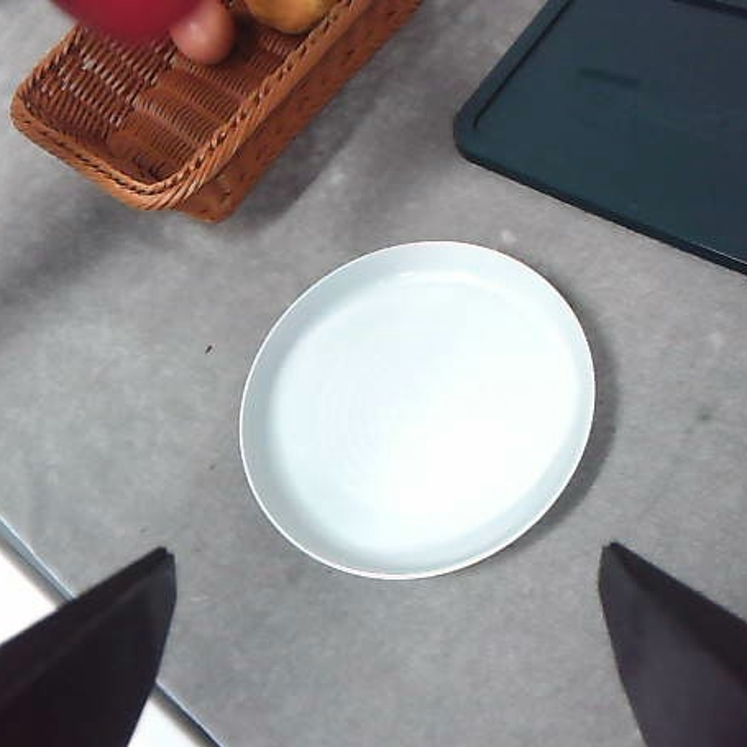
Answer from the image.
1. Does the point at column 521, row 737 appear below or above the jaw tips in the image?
In the image, the point at column 521, row 737 is below the jaw tips.
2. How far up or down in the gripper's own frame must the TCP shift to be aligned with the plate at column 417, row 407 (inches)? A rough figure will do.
The gripper should go 3 inches down.
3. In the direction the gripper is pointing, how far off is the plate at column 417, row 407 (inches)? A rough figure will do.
Roughly 10 inches.
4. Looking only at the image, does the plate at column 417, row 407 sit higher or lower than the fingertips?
The plate at column 417, row 407 is higher in the image.
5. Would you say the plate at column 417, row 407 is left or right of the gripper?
I'm going with right.
